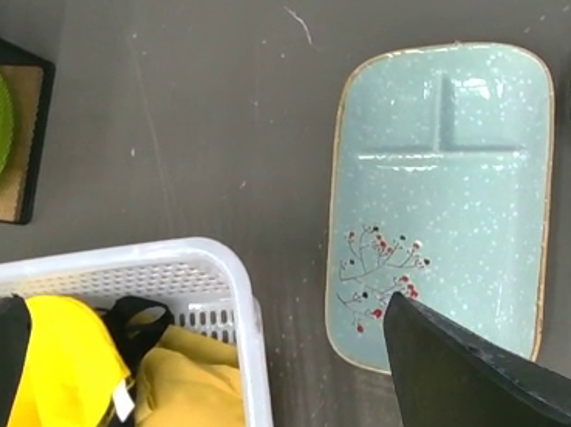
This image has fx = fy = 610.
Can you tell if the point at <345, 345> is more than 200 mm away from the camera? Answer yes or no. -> yes
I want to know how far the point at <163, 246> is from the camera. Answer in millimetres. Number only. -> 386
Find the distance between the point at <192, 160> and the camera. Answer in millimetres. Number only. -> 508
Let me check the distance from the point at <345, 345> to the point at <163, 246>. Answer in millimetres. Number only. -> 144
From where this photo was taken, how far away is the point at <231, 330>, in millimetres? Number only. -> 473
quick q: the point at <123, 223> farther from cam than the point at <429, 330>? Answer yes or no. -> yes
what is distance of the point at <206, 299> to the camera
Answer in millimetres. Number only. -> 479
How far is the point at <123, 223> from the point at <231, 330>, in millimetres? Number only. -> 142
